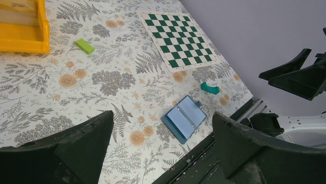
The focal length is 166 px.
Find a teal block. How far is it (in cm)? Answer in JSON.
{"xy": [209, 88], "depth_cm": 66.5}
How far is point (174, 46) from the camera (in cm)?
71.5
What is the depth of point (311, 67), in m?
0.308
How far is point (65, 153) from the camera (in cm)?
7.7
